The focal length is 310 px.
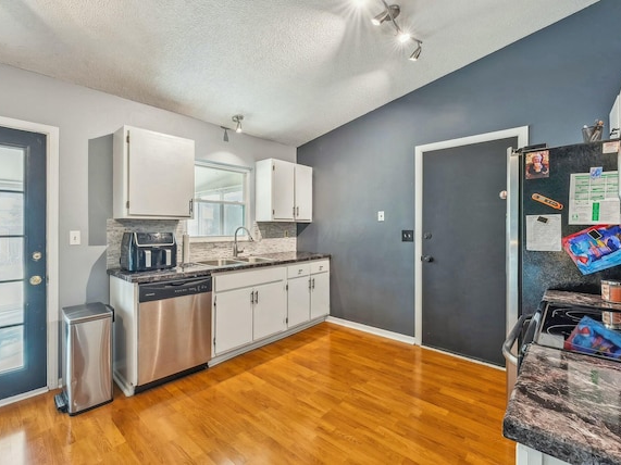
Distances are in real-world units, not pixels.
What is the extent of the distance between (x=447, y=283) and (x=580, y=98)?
1815 millimetres

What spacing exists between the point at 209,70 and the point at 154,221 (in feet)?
4.68

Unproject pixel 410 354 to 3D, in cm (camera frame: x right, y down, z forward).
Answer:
(97, 120, 311)

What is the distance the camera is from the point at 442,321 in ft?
10.4

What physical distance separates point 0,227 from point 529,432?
2982mm

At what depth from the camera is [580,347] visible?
918 millimetres

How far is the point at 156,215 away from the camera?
8.55ft

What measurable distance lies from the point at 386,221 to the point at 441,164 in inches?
31.7

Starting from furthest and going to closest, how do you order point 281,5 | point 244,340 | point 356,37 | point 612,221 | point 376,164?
1. point 376,164
2. point 244,340
3. point 356,37
4. point 281,5
5. point 612,221

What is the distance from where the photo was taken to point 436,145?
10.5ft

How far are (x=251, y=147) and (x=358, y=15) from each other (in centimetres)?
198

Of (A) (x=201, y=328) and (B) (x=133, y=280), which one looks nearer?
(B) (x=133, y=280)

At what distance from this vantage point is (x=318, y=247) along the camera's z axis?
4231 mm

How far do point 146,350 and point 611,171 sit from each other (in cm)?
300

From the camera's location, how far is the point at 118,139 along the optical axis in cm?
254

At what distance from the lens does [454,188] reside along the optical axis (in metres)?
3.09

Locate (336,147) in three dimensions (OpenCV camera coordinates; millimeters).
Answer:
(326, -1092, 4011)

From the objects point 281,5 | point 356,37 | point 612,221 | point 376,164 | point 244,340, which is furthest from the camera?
point 376,164

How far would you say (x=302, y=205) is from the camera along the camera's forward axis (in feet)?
13.4

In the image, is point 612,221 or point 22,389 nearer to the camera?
point 612,221

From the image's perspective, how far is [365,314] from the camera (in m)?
3.74

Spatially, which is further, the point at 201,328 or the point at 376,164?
the point at 376,164

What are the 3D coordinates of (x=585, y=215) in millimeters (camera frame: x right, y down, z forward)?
(1374, -85, 1628)
